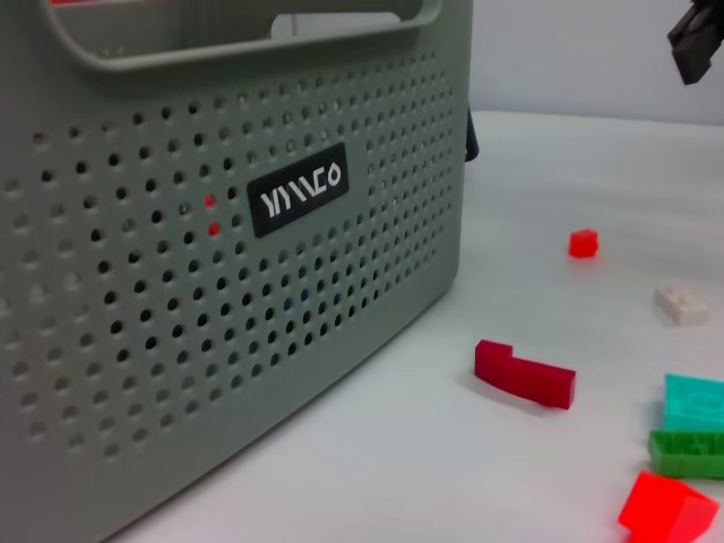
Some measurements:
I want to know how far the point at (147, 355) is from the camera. 23 cm from the camera.
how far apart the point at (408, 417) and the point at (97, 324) About 15 cm apart.
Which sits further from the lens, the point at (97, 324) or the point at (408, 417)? The point at (408, 417).
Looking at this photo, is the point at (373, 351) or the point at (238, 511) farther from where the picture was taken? The point at (373, 351) is farther.
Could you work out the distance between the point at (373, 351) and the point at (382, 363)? Roughly 1 cm in a straight line.
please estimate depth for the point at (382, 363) I'd say 35 cm.
